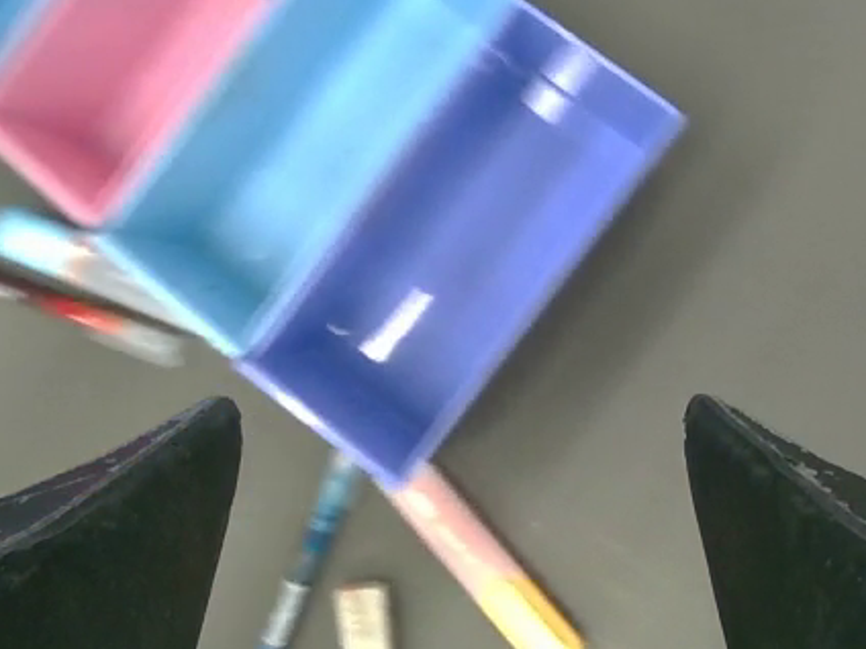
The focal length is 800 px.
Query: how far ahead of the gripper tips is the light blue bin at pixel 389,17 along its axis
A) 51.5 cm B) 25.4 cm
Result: B
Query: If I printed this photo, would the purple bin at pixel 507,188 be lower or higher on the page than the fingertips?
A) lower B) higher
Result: B
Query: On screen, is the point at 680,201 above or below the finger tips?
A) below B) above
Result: B
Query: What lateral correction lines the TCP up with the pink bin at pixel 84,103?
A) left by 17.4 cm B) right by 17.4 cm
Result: A
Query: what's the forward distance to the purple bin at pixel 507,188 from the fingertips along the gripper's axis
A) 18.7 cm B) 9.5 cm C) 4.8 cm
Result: A
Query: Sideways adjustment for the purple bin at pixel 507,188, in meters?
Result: right by 0.016 m
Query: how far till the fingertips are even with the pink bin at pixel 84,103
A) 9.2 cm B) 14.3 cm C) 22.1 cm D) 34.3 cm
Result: C
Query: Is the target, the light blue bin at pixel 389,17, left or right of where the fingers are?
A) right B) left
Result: B
